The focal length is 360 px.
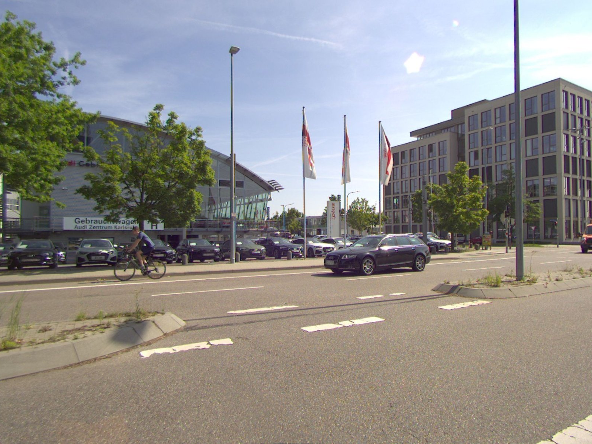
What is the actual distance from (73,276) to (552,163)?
7200 centimetres

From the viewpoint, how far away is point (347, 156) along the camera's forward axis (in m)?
23.8

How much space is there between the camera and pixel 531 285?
342 inches

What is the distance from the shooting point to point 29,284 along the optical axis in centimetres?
1047

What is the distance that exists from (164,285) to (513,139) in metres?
10.1

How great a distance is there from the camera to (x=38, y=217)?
1319 inches

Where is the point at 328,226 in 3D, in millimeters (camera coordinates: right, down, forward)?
(2696, 403, 31139)

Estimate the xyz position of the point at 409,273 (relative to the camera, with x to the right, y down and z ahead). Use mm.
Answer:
(3841, 1687, 12425)

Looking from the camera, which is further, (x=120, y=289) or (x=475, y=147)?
(x=475, y=147)

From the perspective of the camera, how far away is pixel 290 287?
9286 mm

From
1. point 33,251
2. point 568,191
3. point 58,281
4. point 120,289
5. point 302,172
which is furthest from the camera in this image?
point 568,191

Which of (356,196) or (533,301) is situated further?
(356,196)

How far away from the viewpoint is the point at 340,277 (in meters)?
11.2

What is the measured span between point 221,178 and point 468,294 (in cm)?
4018

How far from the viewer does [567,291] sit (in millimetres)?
8480

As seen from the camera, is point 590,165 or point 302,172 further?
point 590,165

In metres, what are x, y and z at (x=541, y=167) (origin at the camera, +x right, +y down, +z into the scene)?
(42.25, -9.11, 63.74)

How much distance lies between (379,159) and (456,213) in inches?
312

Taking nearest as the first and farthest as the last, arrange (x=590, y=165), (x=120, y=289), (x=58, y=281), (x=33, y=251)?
(x=120, y=289) < (x=58, y=281) < (x=33, y=251) < (x=590, y=165)

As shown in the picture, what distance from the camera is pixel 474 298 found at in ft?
24.8

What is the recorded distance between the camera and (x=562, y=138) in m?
63.6

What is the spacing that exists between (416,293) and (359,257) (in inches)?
200

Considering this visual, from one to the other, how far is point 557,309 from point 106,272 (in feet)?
43.0
